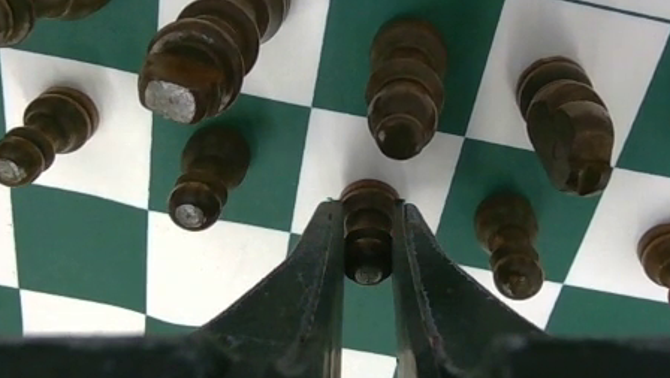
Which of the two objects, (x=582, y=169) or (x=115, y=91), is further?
(x=115, y=91)

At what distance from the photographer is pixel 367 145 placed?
156 mm

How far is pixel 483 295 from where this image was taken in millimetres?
92

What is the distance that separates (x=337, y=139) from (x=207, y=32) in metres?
0.062

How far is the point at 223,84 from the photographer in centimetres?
9.9

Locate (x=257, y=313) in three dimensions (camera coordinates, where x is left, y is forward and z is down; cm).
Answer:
(1.0, 8.7, 1.6)

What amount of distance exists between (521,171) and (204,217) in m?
0.075

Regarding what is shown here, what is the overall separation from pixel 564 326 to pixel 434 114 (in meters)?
0.095

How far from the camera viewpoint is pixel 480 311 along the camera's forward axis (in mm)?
85

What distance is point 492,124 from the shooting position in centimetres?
14.9

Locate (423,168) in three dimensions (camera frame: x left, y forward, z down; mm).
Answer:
(-22, 157, -5)

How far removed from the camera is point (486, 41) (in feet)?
0.456

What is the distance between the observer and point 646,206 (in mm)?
156

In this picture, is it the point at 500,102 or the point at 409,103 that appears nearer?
the point at 409,103

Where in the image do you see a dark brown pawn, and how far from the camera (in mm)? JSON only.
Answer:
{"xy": [370, 214], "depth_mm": 148}

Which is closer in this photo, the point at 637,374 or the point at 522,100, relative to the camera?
the point at 637,374

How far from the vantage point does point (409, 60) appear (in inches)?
4.67

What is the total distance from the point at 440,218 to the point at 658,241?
0.054 m
